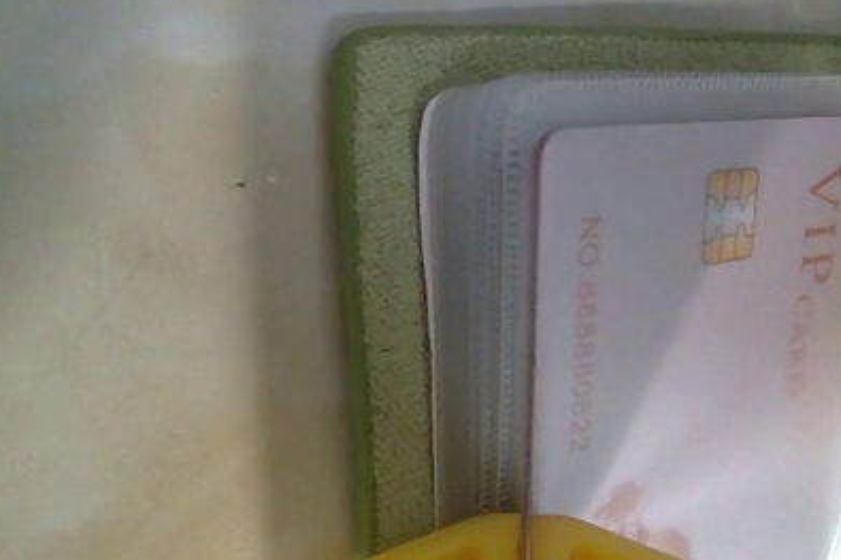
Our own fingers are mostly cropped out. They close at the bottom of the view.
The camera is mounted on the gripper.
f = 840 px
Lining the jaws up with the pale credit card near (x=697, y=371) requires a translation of 2.0 cm to the right and 1.6 cm up.
